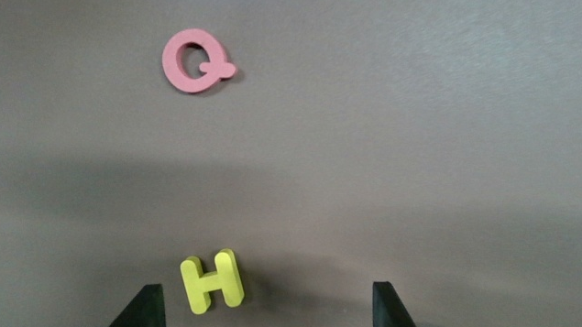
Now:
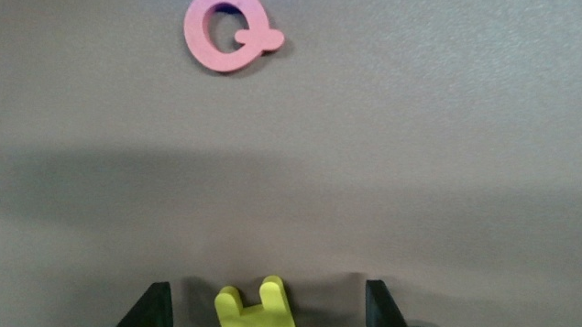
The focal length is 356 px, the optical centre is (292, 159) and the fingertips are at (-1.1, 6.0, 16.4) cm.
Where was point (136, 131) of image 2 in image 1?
[124, 137]
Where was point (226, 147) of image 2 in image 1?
[194, 150]
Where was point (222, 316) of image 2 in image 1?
[185, 277]
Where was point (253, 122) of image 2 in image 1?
[214, 131]
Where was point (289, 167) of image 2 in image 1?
[246, 171]
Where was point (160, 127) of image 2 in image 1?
[143, 135]
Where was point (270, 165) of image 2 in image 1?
[230, 168]
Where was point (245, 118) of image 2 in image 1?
[207, 128]
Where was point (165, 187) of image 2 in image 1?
[146, 183]
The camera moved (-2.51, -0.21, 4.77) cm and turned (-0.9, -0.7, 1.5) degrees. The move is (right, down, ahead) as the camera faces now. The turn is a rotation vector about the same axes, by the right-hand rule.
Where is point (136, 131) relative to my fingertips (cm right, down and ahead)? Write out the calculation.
In image 1: (124, 137)
Lens distortion: small
Without the rotation = (124, 137) rotated by (0.9, 0.7, -1.5) degrees = (129, 136)
Shift in x = 129 − 136 = -7 px, too small to triangulate
Depth ≈ 15.0 cm
Right of the camera = (x − centre x) × depth / focal length = (136 − 292) × 15.0 / 356 = -6.6 cm
Down from the camera = (y − centre y) × depth / focal length = (131 − 159) × 15.0 / 356 = -1.2 cm
From the fingertips = (right, down, depth) − fingertips = (-6.6, -1.2, 15.0) − (-1.1, 6.0, 16.4) = (-5.5, -7.2, -1.4) cm
Between the fingers? no
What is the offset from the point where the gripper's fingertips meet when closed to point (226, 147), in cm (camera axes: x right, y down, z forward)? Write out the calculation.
In image 1: (194, 150)
Lens distortion: small
Without the rotation = (194, 150) rotated by (0.9, 0.7, -1.5) degrees = (198, 147)
Shift in x = 198 − 226 = -28 px
Pixels from centre = 198 − 292 = -94 px
Depth = (focal length × move right − pixels from centre × move ahead) / shift = (356 × (-2.51) − (-94) × 4.77) / (-28) = (-893.56 − (-448.38)) / (-28) = -445.18 / (-28) = 15.9 cm
Right of the camera = (x − centre x) × depth / focal length = (226 − 292) × 15.9 / 356 = -2.9 cm
Down from the camera = (y − centre y) × depth / focal length = (147 − 159) × 15.9 / 356 = -0.5 cm
From the fingertips = (right, down, depth) − fingertips = (-2.9, -0.5, 15.9) − (-1.1, 6.0, 16.4) = (-1.8, -6.5, -0.5) cm
Between the fingers? no
